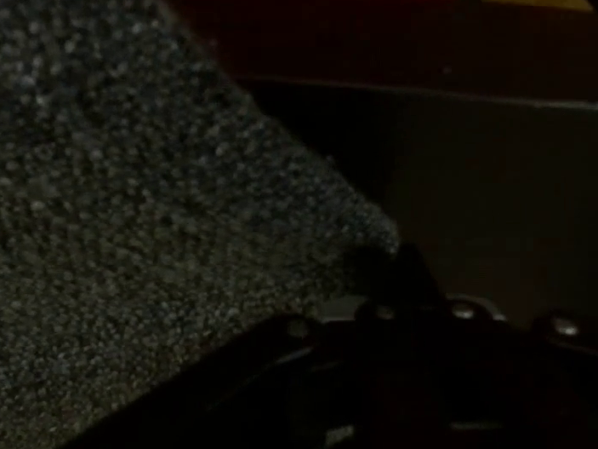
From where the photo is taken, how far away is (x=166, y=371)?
0.18 m

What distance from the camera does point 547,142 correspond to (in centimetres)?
16.0

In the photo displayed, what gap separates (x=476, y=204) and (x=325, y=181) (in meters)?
0.05

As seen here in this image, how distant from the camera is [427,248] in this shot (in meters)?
0.19

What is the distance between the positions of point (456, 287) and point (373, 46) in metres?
0.09

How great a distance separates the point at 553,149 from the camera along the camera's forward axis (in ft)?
0.53

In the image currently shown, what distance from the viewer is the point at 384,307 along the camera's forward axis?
0.425ft

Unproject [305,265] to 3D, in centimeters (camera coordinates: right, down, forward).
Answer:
(0.2, 1.1, 17.0)

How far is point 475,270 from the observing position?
0.20m

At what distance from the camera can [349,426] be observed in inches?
5.00

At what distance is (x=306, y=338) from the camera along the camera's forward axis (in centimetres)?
11.8

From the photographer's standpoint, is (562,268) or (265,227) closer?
(265,227)

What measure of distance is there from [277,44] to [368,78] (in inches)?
0.91

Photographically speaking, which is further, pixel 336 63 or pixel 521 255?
pixel 521 255

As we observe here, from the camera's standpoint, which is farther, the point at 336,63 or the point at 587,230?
the point at 587,230

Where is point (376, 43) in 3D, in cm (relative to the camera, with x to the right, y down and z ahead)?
(1.9, -4.5, 15.3)

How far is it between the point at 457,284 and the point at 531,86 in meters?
0.07

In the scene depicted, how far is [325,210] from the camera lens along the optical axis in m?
0.16

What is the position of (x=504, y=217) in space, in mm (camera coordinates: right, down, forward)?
(58, -2, 180)

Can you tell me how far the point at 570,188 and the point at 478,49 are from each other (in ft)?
0.16
